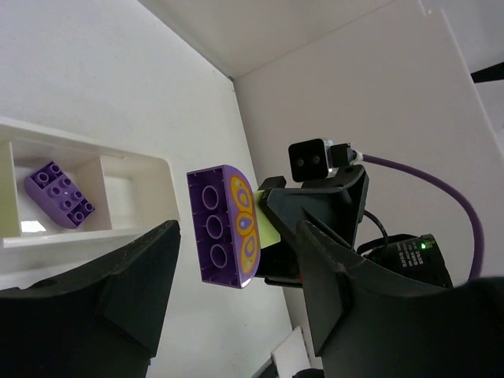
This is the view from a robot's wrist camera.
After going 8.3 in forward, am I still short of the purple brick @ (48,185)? no
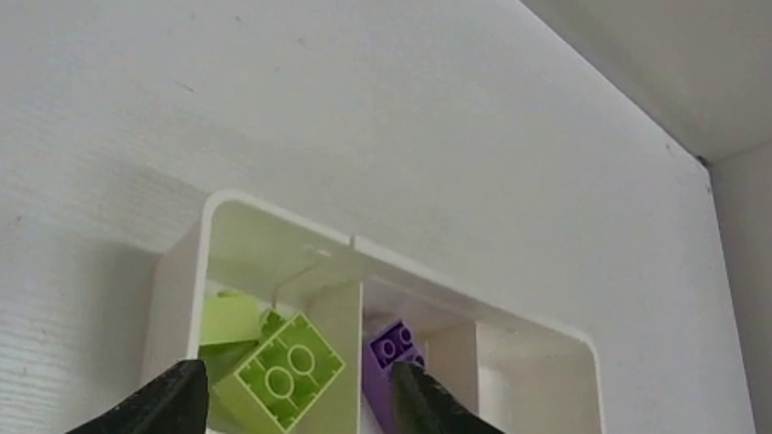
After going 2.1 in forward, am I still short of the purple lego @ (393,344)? yes
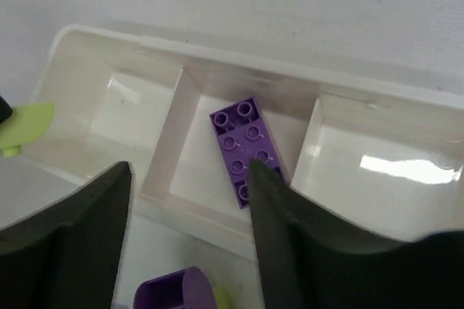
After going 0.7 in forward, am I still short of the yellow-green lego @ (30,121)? yes
